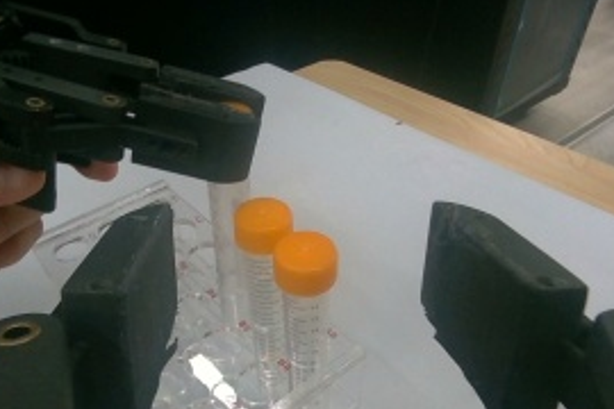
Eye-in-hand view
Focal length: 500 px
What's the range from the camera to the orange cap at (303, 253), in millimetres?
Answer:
About 158 mm from the camera.
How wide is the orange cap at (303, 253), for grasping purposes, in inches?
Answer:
Somewhere near 0.8 in.
